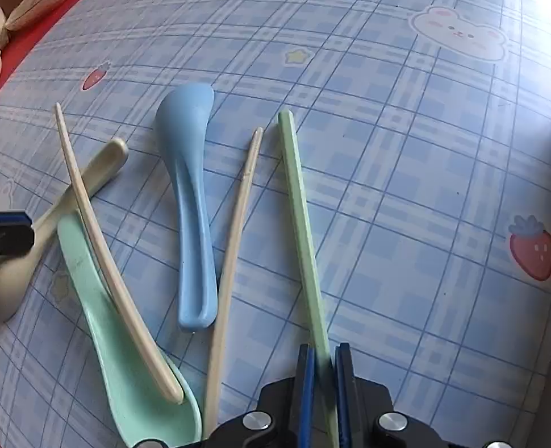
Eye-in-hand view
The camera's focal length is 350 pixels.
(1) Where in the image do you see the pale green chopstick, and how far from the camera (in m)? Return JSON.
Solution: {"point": [301, 216], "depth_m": 0.148}
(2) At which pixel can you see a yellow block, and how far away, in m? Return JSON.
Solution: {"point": null, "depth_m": null}
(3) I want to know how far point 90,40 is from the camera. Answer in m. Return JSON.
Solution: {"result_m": 0.290}
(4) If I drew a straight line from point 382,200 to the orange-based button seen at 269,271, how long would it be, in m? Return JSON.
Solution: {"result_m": null}
